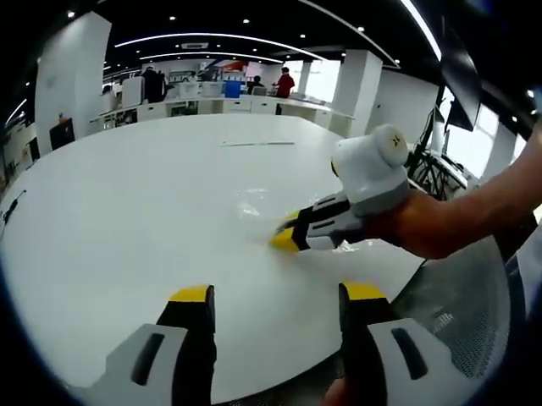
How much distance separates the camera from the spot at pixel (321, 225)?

Approx. 0.207 m.

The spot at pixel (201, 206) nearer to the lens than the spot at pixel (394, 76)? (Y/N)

Y.

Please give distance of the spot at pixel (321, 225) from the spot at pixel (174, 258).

Approx. 0.198 m.

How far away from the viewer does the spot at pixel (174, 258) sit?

Approx. 0.207 m.

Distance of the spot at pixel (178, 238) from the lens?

Approx. 0.236 m.

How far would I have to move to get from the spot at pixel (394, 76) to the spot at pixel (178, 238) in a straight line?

Approx. 5.537 m.

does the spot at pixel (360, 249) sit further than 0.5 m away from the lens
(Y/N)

N.

